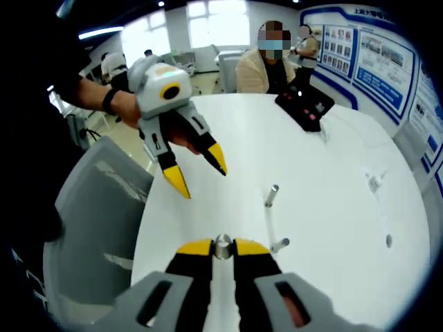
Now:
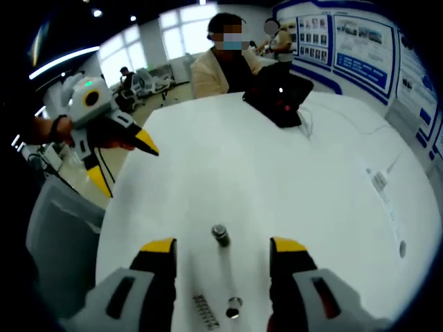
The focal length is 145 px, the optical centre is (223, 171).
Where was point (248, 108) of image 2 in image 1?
[279, 111]
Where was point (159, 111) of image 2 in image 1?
[199, 99]
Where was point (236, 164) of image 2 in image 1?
[273, 153]
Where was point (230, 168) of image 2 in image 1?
[269, 155]
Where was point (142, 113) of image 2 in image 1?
hidden
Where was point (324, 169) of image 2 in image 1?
[334, 167]
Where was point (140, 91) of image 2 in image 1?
hidden
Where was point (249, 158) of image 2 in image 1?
[282, 149]
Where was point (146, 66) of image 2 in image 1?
[170, 52]
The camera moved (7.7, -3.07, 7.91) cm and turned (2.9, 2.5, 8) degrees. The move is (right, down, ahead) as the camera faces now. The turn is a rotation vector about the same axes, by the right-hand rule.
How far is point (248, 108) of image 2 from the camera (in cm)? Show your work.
Same point in image 1: (279, 111)
Lens distortion: too large to triangulate
Estimated depth ~ 41.3 cm
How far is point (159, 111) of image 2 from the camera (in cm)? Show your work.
Same point in image 1: (199, 99)
Lens distortion: too large to triangulate
Estimated depth ~ 50.9 cm
